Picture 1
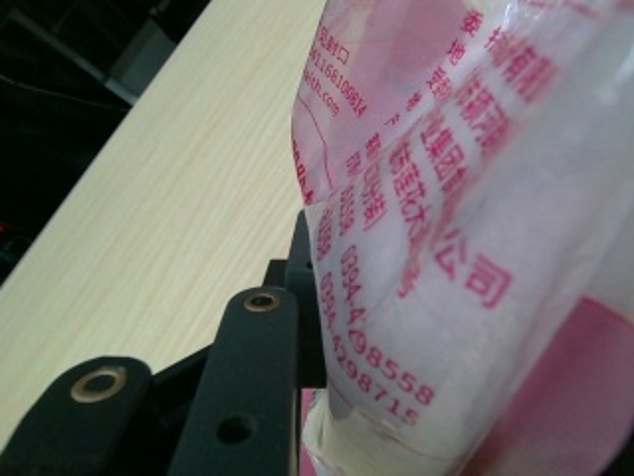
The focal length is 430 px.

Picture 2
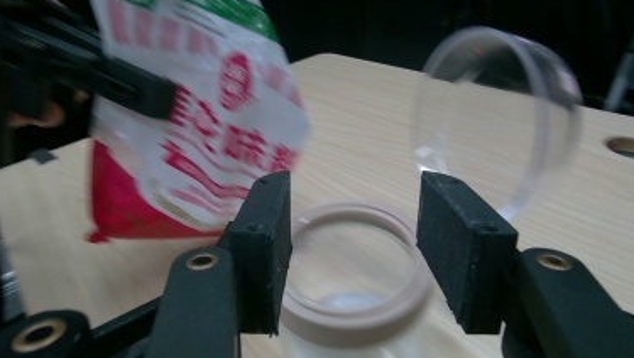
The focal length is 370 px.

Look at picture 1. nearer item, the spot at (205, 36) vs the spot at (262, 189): the spot at (262, 189)
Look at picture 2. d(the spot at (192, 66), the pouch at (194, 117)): 0.027 meters
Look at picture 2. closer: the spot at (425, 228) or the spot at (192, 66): the spot at (425, 228)
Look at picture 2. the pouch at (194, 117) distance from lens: 0.207 meters
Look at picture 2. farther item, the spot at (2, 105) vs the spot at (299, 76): the spot at (299, 76)
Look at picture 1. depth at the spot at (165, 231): 0.306 meters
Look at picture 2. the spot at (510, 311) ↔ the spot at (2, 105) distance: 0.257 meters
